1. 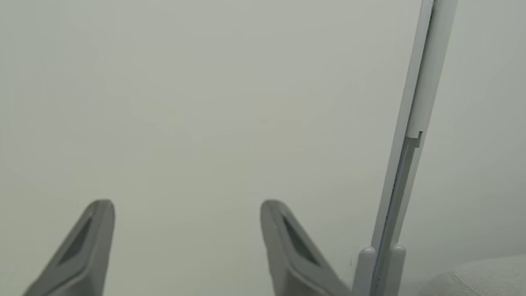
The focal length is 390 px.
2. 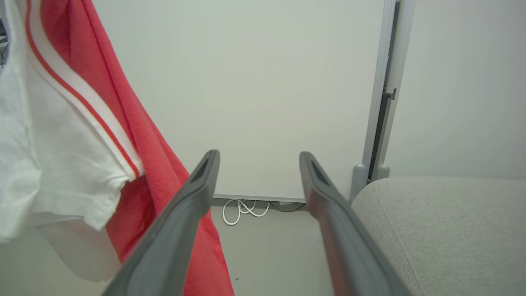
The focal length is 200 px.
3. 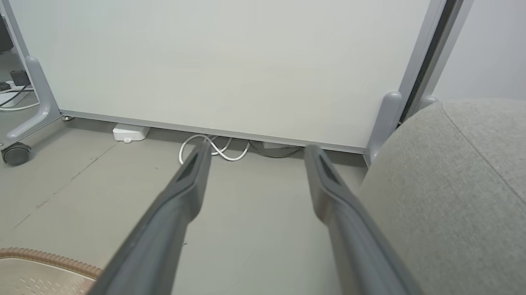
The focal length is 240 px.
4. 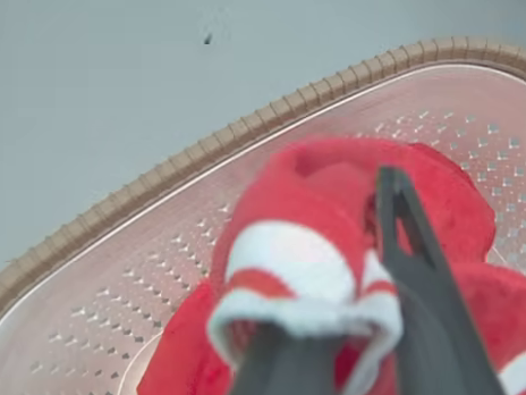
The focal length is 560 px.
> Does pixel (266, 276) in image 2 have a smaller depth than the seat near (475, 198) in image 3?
No.
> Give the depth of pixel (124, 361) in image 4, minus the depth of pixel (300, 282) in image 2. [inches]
-9.8 inches.
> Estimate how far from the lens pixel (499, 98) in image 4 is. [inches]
10.1 inches.
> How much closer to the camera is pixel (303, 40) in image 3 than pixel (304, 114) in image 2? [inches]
6.9 inches.
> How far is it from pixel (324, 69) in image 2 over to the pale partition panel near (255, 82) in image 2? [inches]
8.7 inches.
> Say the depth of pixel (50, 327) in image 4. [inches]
10.3 inches.
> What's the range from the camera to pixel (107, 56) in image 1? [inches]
23.6 inches.
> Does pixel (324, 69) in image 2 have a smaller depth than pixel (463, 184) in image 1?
Yes.
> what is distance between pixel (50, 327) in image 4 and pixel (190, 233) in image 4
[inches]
2.7 inches.
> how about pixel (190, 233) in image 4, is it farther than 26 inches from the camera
No.
